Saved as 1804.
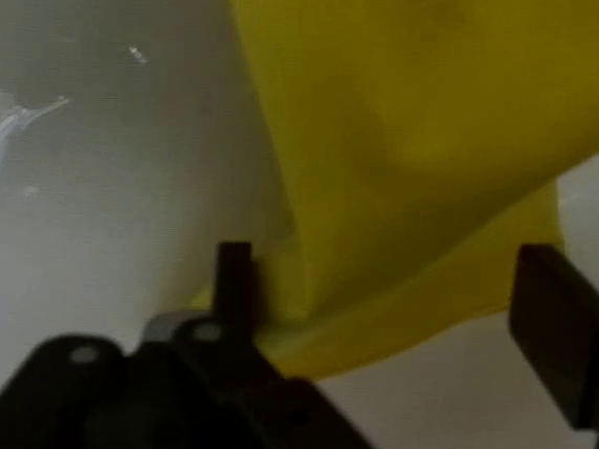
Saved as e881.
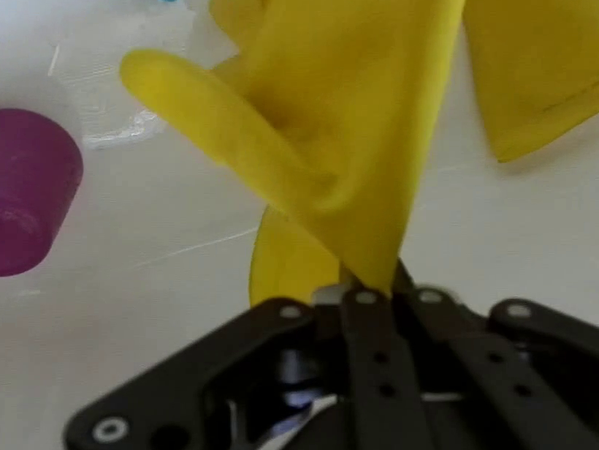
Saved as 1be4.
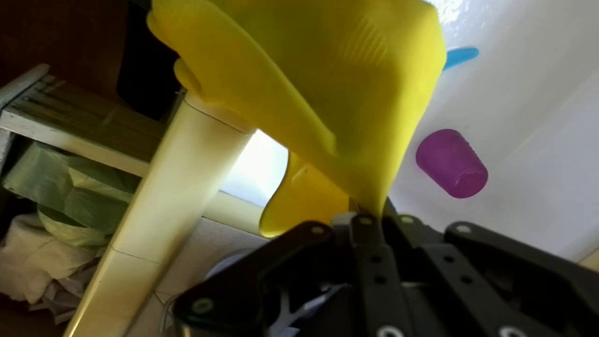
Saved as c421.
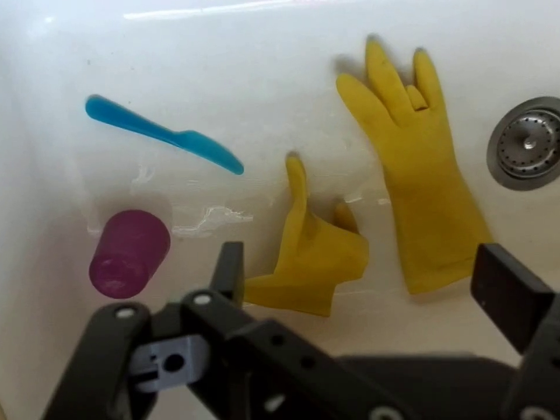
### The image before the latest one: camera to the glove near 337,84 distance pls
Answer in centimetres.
Close to 15.4cm.

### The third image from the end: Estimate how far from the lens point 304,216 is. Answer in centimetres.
15.2cm from the camera.

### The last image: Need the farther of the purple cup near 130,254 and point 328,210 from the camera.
Point 328,210 is more distant.

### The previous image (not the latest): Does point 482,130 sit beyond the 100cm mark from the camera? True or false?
false

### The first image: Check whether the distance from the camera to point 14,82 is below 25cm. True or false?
true

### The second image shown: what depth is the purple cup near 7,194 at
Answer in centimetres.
Around 26.7cm.

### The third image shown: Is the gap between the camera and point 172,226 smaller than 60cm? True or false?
true

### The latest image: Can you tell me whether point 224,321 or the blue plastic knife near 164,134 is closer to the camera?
Point 224,321 is closer.

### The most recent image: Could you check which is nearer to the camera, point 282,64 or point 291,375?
Closer: point 291,375

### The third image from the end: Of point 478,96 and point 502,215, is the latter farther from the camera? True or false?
true

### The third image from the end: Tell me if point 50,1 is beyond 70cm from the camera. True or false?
false

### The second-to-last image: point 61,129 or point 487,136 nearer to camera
Point 61,129 is closest.

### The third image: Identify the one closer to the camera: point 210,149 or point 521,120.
point 210,149

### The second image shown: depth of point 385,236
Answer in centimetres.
It's about 14.3cm away.

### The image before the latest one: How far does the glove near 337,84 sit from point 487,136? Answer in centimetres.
44.7cm

